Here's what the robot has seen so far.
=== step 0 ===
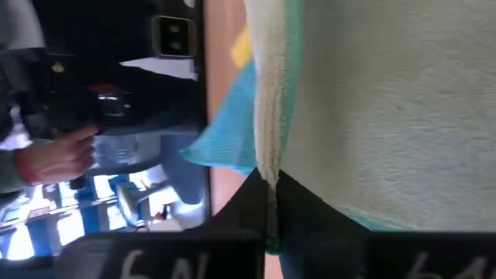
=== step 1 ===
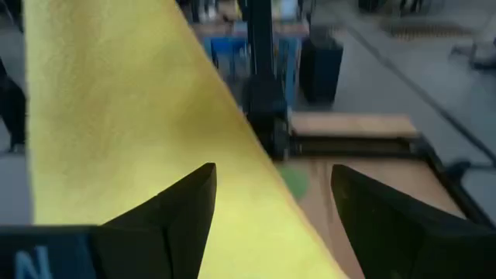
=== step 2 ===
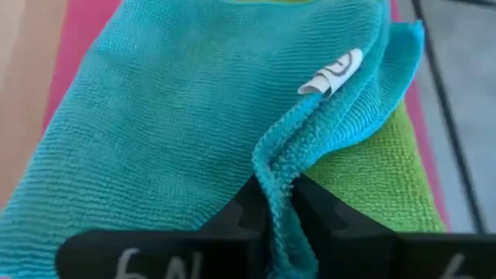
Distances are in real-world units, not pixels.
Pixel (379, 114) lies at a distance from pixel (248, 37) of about 8.1 centimeters.
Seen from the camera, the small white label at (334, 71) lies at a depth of 10.5 centimeters.
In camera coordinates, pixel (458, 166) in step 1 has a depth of 51.3 centimeters.
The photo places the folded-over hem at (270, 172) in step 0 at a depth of 10.0 centimeters.
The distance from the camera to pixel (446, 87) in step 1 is 296.1 centimeters.
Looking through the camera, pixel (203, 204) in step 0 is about 36.3 centimeters away.
